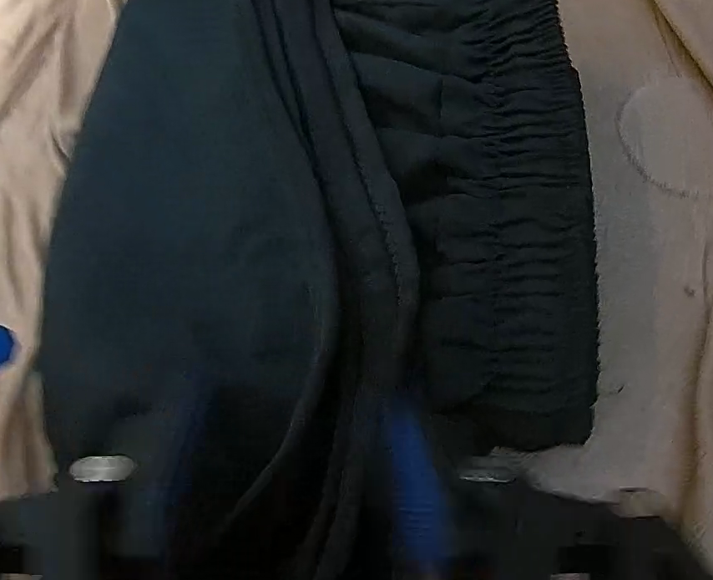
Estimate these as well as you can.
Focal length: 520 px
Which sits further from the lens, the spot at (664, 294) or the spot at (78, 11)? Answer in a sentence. My answer is the spot at (78, 11).
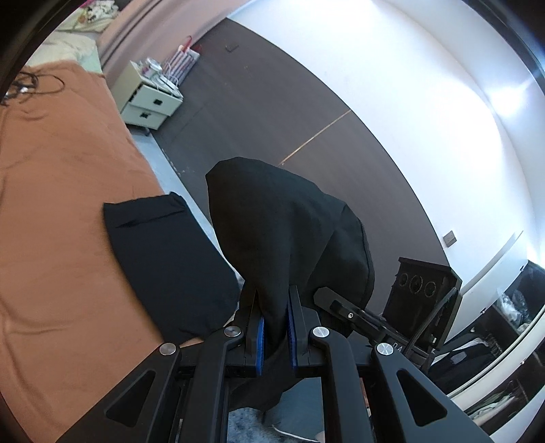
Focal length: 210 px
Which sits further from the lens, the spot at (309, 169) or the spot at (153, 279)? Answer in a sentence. My answer is the spot at (309, 169).
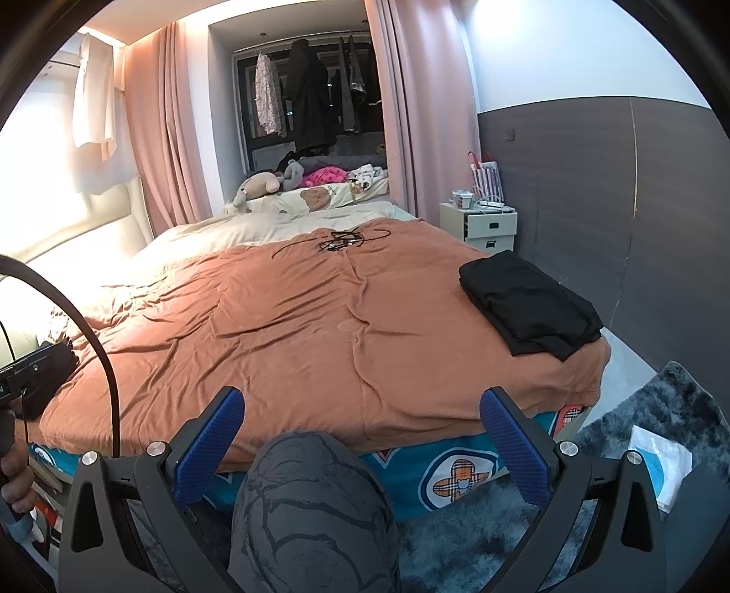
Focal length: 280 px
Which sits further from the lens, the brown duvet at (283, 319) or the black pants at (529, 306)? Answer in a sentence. My answer is the brown duvet.
